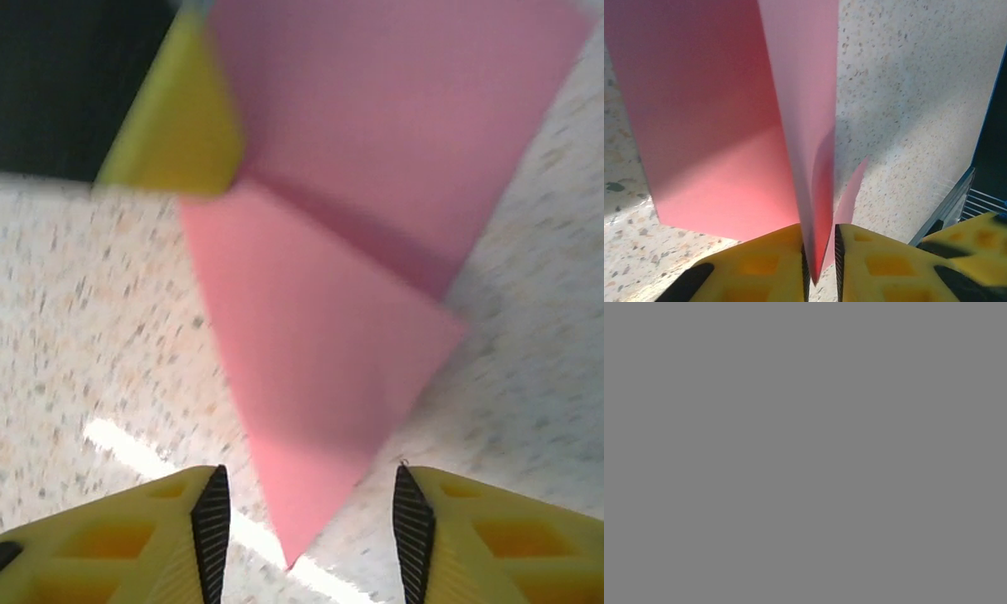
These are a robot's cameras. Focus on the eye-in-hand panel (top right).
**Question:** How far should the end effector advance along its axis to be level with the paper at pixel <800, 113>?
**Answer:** 5.5 cm

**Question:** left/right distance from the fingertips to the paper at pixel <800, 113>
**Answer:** 1.2 cm to the left

